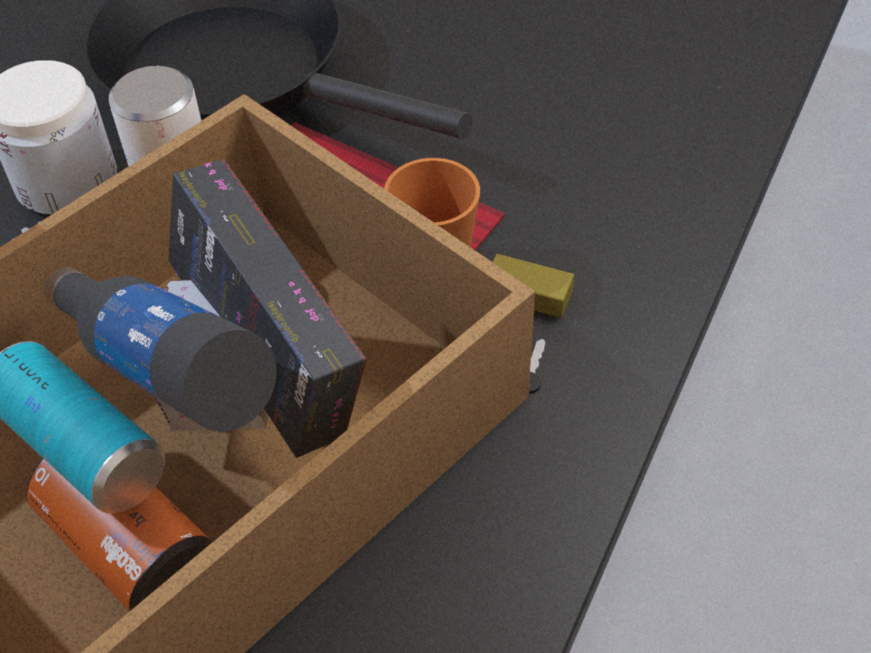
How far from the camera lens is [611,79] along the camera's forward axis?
1106 millimetres

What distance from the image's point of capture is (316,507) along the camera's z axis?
2.346 feet

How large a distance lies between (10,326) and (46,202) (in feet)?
0.579

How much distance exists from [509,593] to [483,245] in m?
0.316

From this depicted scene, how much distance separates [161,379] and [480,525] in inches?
10.20

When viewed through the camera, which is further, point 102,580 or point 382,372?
point 382,372

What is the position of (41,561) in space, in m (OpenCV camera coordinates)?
(-0.267, 0.159, 0.793)

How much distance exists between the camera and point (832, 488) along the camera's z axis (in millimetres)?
1534

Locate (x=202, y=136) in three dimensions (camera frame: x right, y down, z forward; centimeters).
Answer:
(-17.7, -14.5, 89.2)

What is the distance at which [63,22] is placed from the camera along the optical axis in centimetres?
118.5

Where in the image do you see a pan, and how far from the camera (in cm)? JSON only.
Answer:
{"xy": [246, 56], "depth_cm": 113.5}

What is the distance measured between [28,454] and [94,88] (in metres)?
0.419

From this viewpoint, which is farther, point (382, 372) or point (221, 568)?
point (382, 372)

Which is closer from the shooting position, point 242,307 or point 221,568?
point 221,568

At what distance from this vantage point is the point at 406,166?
905mm

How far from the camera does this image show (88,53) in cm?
108.2

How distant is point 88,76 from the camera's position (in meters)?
1.129

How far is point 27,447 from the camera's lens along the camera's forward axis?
85.2cm

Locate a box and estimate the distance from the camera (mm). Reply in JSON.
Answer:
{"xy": [266, 303], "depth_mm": 723}
